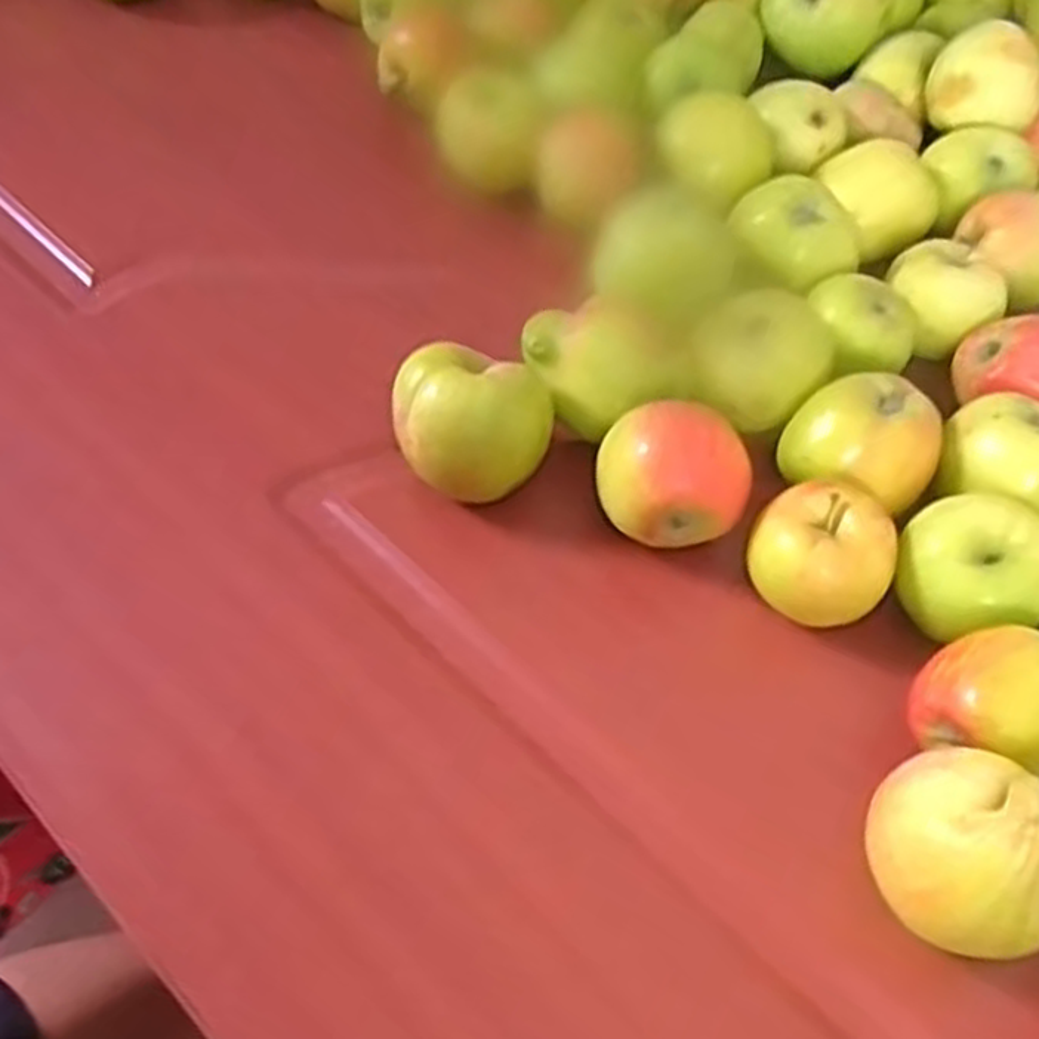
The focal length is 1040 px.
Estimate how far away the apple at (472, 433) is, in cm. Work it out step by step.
Edges: (391, 420), (554, 420)
Real size ≈ 7.0 cm
Apparent size = 554 - 391 = 163 px
Distance = focal length × real size / apparent size = 1040 × 7.0 / 163 = 44.7 cm
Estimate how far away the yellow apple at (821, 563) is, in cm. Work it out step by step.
Edges: (745, 554), (897, 554)
Real size ≈ 6.2 cm
Apparent size = 897 - 745 = 152 px
Distance = focal length × real size / apparent size = 1040 × 6.2 / 152 = 42.4 cm
